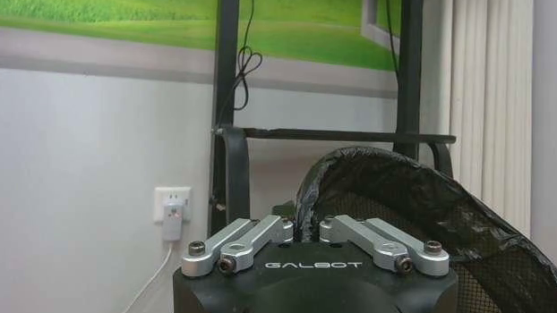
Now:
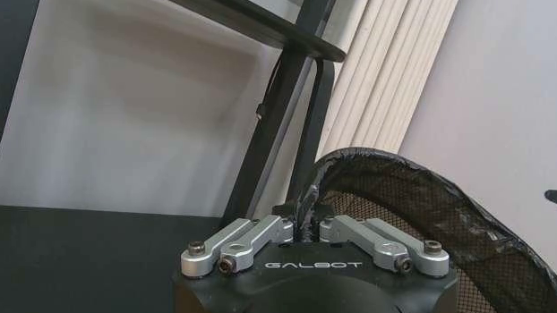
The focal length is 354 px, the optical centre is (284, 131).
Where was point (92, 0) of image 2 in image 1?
[248, 156]
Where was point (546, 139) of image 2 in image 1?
out of view
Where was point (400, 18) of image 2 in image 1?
[484, 78]
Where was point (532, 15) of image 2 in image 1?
out of view
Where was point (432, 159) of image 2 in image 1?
out of view
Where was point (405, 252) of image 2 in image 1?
moved
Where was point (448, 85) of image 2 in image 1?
[555, 118]
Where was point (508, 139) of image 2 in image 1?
out of view
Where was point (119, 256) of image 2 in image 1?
out of view
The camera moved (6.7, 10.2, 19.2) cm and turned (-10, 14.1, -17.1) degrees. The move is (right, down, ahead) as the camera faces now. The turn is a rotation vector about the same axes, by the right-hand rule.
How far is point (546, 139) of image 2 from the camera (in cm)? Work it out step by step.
In image 1: out of view, so can't triangulate
Estimated depth ≈ 83.6 cm
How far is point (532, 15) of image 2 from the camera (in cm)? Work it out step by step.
In image 1: out of view, so can't triangulate
Estimated depth ≈ 90.8 cm
